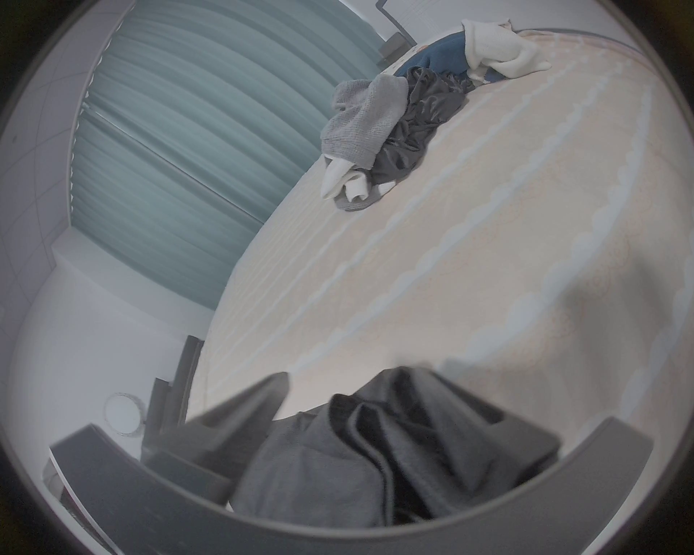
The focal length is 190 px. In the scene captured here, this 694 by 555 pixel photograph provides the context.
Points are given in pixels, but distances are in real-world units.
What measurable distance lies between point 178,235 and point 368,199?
6.867 feet

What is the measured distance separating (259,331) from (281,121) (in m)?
1.413

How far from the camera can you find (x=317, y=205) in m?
0.453

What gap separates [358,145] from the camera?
0.190 m

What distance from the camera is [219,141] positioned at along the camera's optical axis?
1025 mm

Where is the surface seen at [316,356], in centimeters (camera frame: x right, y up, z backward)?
(-3.2, -8.4, -18.9)

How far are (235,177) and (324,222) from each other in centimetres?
141.0

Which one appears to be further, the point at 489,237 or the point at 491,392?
the point at 489,237

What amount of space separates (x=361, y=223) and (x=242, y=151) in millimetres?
1468

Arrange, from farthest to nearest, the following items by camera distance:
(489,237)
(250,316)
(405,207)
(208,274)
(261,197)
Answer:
(208,274), (261,197), (250,316), (405,207), (489,237)

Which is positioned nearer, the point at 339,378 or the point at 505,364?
the point at 505,364

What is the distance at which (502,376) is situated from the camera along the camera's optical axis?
0.074m

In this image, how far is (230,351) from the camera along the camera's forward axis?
1.460 ft

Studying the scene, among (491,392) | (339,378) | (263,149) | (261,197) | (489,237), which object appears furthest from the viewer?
(261,197)

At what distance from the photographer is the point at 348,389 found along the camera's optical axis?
0.142 metres

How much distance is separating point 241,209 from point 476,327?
178.0 centimetres

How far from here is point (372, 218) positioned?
0.777 feet

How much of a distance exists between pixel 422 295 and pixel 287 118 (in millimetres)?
1512

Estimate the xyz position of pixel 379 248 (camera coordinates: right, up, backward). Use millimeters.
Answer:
(35, 32, -198)

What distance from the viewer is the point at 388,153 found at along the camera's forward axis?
0.202 meters

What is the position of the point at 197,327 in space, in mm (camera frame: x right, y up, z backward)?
(-1926, -637, -1985)

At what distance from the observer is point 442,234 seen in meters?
0.146

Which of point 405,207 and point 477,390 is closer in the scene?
point 477,390
